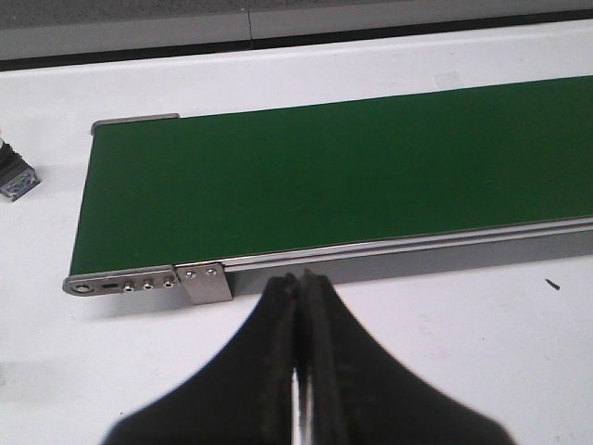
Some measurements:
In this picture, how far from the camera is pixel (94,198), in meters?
0.366 meters

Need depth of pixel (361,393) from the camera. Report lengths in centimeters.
6.8 centimeters

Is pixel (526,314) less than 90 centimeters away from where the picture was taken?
yes

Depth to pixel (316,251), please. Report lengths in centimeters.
33.9 centimeters

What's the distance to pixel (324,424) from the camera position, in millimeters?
68 millimeters

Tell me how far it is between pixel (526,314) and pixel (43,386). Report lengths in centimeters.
38.8 centimeters

